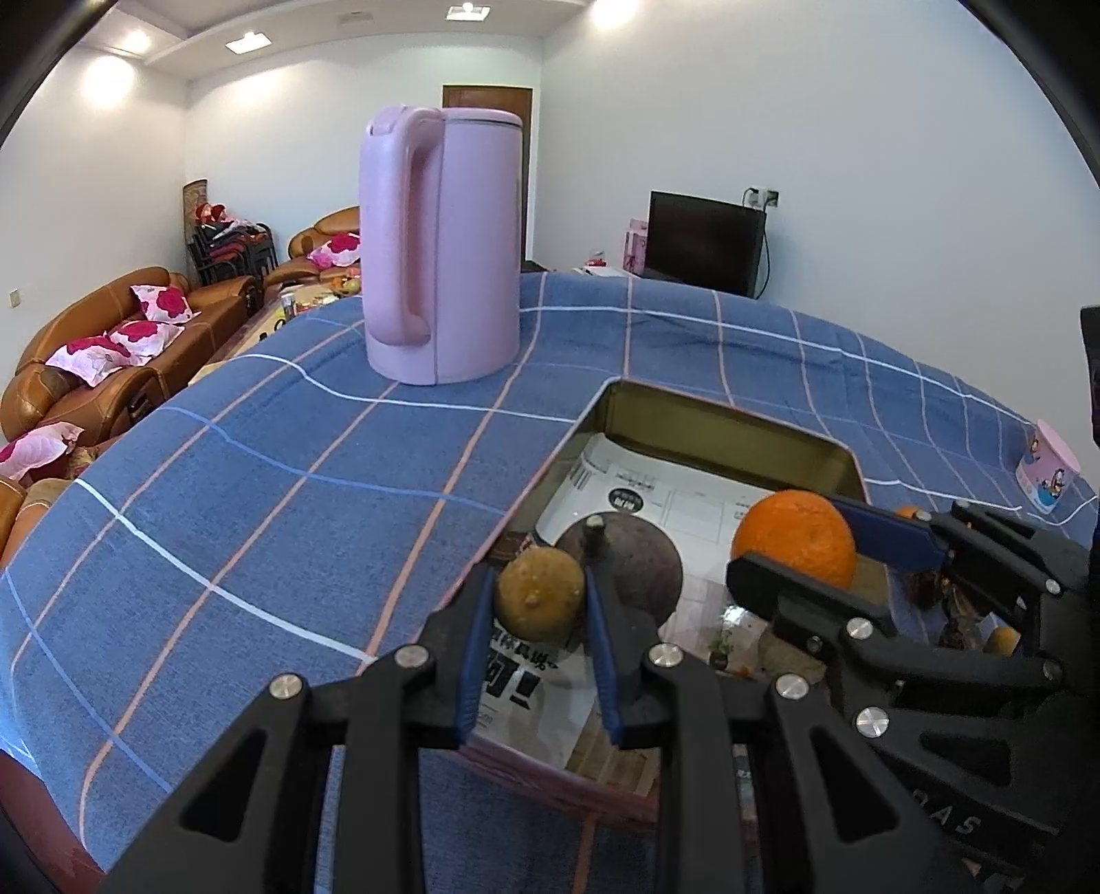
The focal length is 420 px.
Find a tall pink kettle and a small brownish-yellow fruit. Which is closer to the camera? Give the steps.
Tall pink kettle: pixel (441, 190), depth ≈ 23.0 cm
Small brownish-yellow fruit: pixel (540, 588), depth ≈ 10.6 cm
Depths: 10.6 < 23.0
Closer: small brownish-yellow fruit
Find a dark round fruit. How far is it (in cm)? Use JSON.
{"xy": [647, 569], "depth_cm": 13.0}
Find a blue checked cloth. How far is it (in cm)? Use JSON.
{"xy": [292, 514], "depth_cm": 19.3}
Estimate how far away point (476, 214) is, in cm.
25.4
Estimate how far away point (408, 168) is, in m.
0.183
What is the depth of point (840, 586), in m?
0.102
